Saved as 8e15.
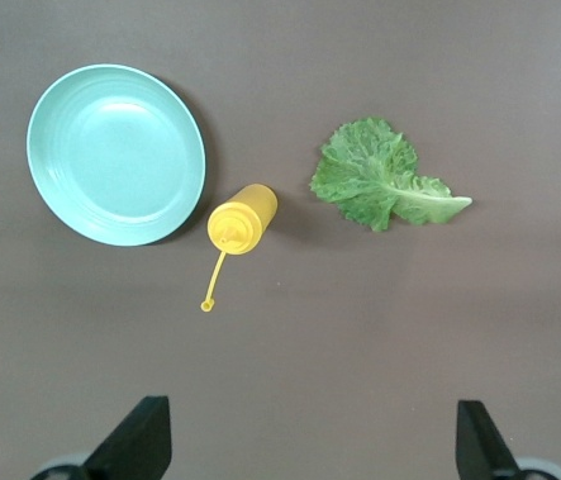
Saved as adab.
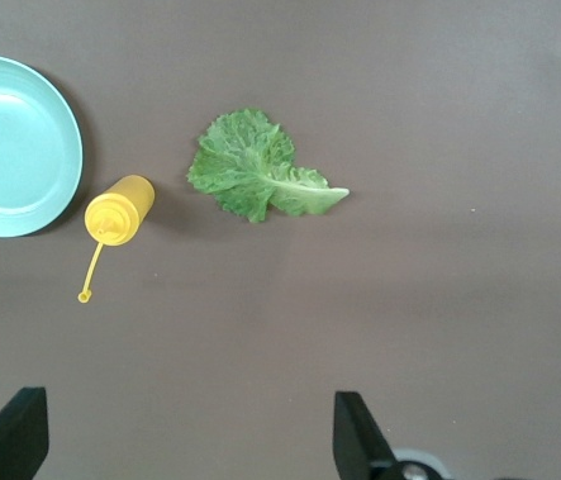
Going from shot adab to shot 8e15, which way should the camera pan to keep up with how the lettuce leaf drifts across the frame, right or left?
right

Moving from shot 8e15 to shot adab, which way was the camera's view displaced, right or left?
right

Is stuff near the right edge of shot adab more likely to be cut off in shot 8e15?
yes

